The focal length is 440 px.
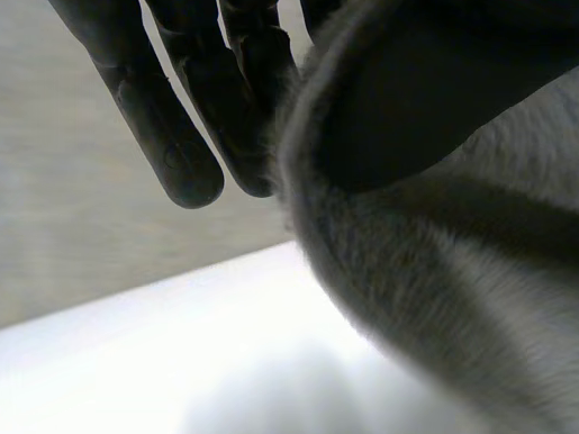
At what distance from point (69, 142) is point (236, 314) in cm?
30.4

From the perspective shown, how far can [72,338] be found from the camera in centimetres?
44.2

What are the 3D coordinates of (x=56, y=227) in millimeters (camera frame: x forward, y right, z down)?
(542, -278, 12)

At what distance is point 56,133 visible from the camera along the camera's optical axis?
52.3cm

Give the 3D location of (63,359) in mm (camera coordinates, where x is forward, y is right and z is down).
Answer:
(395, -195, 123)

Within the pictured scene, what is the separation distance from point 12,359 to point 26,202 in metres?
0.188

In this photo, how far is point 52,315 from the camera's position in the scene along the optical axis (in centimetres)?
55.0

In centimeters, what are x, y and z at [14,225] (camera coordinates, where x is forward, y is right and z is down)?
(53.5, -32.4, 1.0)

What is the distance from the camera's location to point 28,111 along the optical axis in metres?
0.515

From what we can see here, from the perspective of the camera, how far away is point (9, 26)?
0.497m

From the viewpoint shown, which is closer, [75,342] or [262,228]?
[75,342]

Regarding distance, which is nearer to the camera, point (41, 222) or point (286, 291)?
point (286, 291)

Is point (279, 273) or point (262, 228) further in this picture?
point (262, 228)

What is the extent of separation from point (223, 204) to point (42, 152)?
217 mm

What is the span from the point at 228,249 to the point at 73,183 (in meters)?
0.200

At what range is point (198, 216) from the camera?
0.562m

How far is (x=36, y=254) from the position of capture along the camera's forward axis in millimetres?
544

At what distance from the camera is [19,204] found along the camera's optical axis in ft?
1.743

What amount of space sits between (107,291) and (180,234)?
0.374 ft

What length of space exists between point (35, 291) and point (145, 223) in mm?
154

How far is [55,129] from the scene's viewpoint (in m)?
0.522
